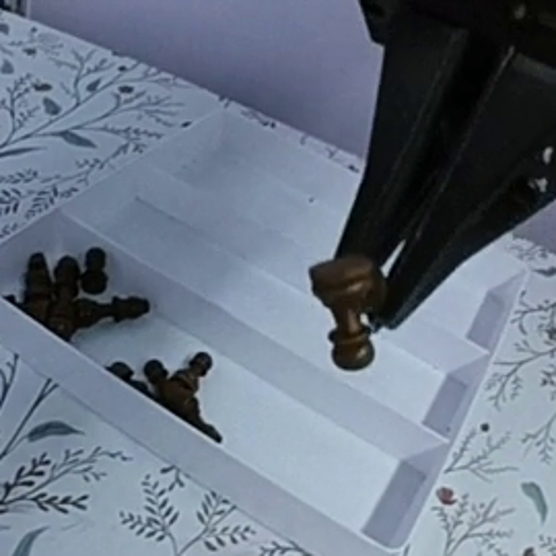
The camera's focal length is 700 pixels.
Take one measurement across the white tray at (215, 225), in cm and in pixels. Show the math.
Real span ≈ 26.5 cm
Edges: (51, 210), (458, 428)
Span in the image = sqrt((458 - 51)^2 + (428 - 210)^2) = 462 px
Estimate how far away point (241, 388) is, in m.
0.38
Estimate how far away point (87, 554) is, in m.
0.29
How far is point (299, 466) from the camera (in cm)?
34.6
